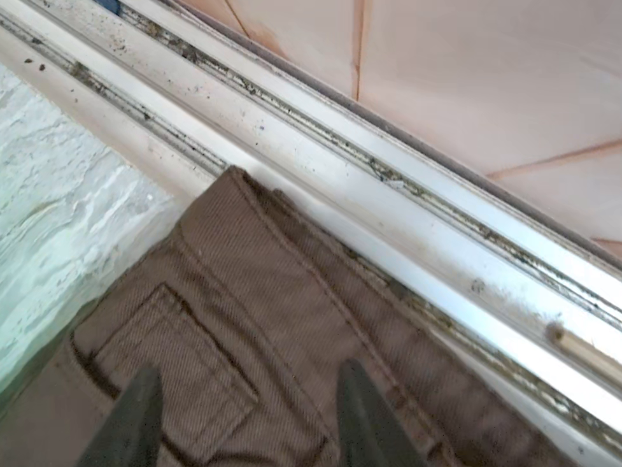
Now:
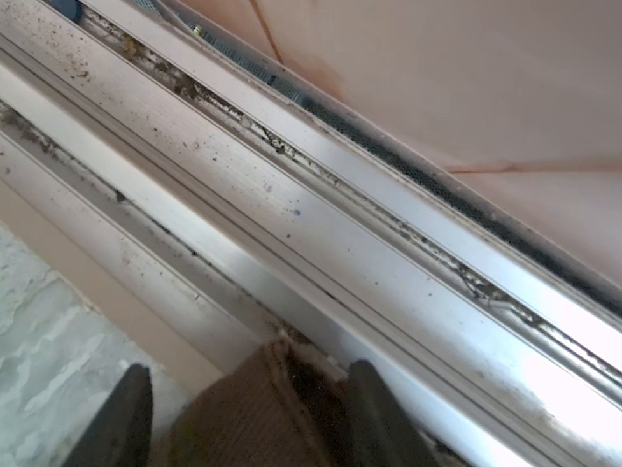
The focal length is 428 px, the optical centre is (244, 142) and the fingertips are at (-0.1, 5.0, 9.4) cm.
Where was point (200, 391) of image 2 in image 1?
[196, 198]
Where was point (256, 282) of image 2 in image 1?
[236, 161]
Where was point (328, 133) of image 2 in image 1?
[280, 75]
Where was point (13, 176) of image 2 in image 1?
[79, 103]
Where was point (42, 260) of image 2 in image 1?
[101, 141]
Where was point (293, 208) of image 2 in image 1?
[259, 125]
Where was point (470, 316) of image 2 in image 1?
[378, 189]
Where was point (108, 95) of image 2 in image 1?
[138, 60]
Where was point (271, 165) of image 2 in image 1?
[246, 100]
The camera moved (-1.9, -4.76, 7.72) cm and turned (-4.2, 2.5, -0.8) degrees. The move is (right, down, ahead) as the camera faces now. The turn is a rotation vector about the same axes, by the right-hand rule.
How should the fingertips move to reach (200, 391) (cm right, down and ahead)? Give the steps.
Match in image 1: (196, 198)
Lens distortion: small
Without the rotation = (196, 198) rotated by (4.2, -2.5, 0.8) degrees = (177, 166)
Parallax in y = 166 - 391 = -225 px
Pixels from centre = 166 - 142 = 24 px
Depth = (focal length · move down - pixels from centre · move ahead) / parallax = (428 · (-4.76) - 24 · 7.72) / (-225) = (-2037.28 - 185.28) / (-225) = -2222.56 / (-225) = 9.9 cm
Right of the camera ≈ -1.0 cm
Down from the camera ≈ 5.4 cm
Offset = (right, down, depth) - fingertips = (-1.0, 5.4, 9.9) - (-0.1, 5.0, 9.4) = (-0.9, 0.4, 0.5) cm
Would the fingertips close on that exact spot? yes
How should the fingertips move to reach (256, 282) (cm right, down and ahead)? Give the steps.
Match in image 1: (236, 161)
Lens distortion: small
Without the rotation = (236, 161) rotated by (4.2, -2.5, 0.8) degrees = (217, 129)
Parallax in y = 129 - 282 = -153 px
Pixels from centre = 129 - 142 = -13 px
Depth = (focal length · move down - pixels from centre · move ahead) / parallax = (428 · (-4.76) - (-13) · 7.72) / (-153) = (-2037.28 - (-100.36)) / (-153) = -1936.92 / (-153) = 12.7 cm
Right of the camera ≈ 0.3 cm
Down from the camera ≈ 3.9 cm
Offset = (right, down, depth) - fingertips = (0.3, 3.9, 12.7) - (-0.1, 5.0, 9.4) = (0.4, -1.1, 3.3) cm
Would the fingertips close on that exact spot? no
